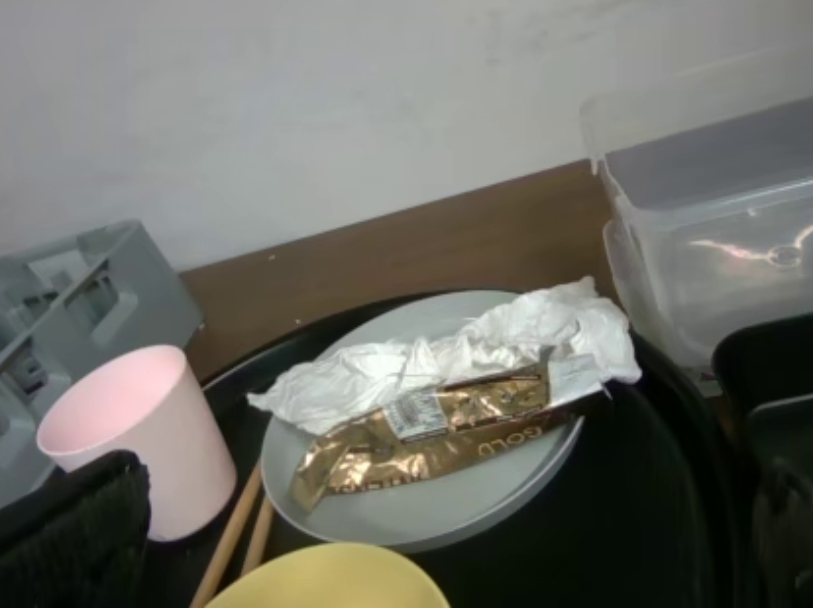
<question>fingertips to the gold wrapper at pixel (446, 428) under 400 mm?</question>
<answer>Yes</answer>
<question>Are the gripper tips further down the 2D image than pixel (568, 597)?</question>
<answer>No</answer>
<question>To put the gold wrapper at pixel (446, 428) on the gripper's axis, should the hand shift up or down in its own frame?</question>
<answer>down</answer>
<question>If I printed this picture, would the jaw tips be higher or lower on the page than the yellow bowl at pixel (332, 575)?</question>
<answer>Higher</answer>
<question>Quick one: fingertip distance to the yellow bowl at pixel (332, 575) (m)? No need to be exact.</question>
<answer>0.17</answer>
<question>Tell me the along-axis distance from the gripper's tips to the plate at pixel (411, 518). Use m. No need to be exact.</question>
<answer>0.15</answer>
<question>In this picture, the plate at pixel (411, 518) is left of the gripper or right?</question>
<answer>left</answer>
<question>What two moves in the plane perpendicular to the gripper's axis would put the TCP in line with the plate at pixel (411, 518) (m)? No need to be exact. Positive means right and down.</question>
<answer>[-0.02, 0.17]</answer>
